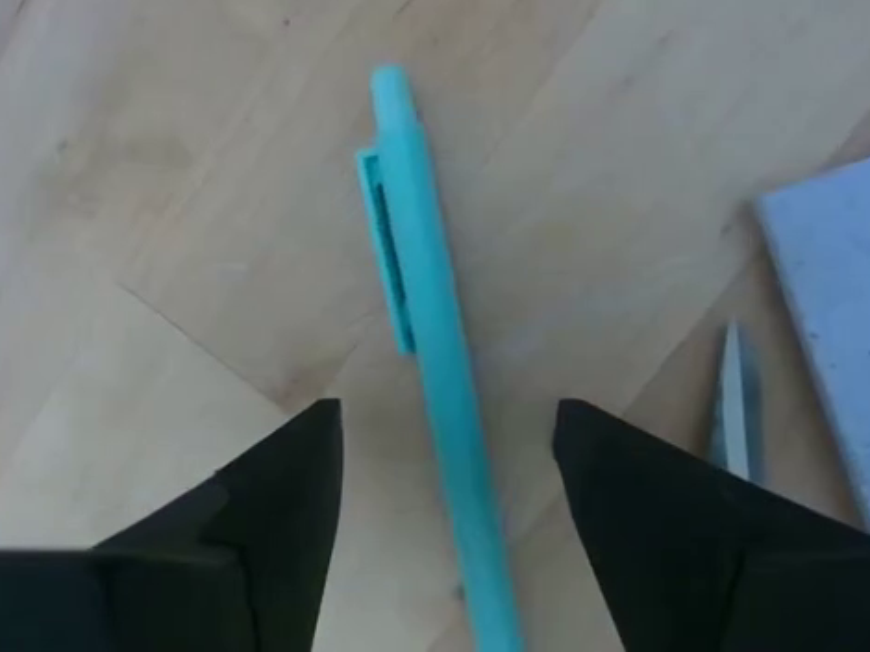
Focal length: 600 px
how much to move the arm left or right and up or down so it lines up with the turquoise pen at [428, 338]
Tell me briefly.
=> Approximately 0.5 cm left and 1.9 cm up.
